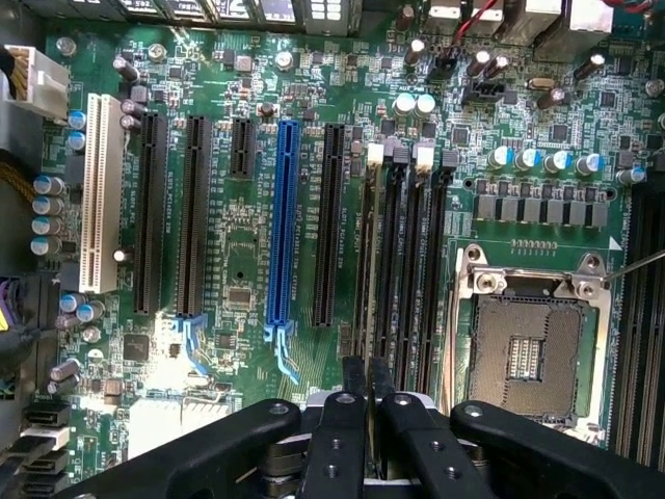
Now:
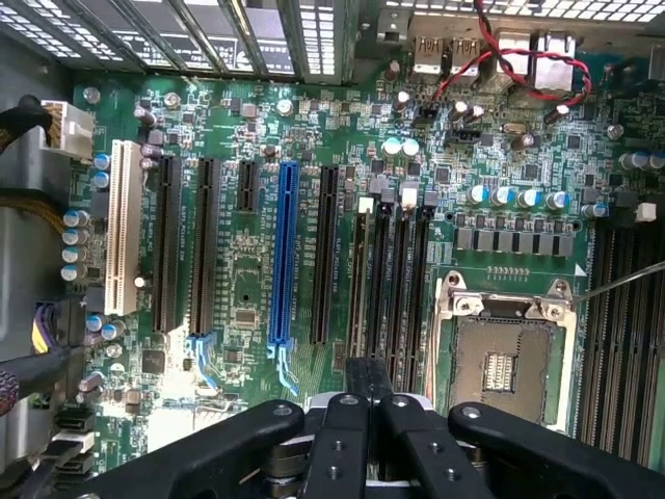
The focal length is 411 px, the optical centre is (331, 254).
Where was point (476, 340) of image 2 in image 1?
[498, 322]
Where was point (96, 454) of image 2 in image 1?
[71, 452]
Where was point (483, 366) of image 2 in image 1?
[507, 351]
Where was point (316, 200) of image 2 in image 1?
[319, 165]
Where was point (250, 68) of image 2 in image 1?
[246, 15]
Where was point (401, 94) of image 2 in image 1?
[415, 42]
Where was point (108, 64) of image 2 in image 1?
[84, 9]
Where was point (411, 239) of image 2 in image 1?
[426, 209]
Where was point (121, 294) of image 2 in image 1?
[97, 269]
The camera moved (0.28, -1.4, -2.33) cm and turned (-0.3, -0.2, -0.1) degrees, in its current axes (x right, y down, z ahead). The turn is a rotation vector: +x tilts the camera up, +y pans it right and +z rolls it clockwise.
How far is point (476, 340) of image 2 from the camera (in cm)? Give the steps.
Match in image 1: (498, 322)
Lens distortion: small
Without the rotation = (498, 322) rotated by (0.3, 0.2, 0.1) degrees = (499, 320)
Disparity in x = 499 − 476 = 23 px
Pixels from centre = 499 − 331 = 168 px
Depth = (focal length × move right − pixels from centre × move ahead) / disparity = (411 × 0.28 − 168 × (-2.33)) / 23 = (115.08 − (-391.44)) / 23 = 506.52 / 23 = 22.0 cm
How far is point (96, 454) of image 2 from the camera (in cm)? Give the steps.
Match in image 1: (71, 452)
Lens distortion: small
Without the rotation = (71, 452) rotated by (0.3, 0.2, 0.1) degrees = (73, 448)
Disparity in x = 73 − 96 = -23 px
Pixels from centre = 73 − 331 = -258 px
Depth = (focal length × move right − pixels from centre × move ahead) / disparity = (411 × 0.28 − (-258) × (-2.33)) / (-23) = (115.08 − 601.14) / (-23) = -486.06 / (-23) = 21.1 cm
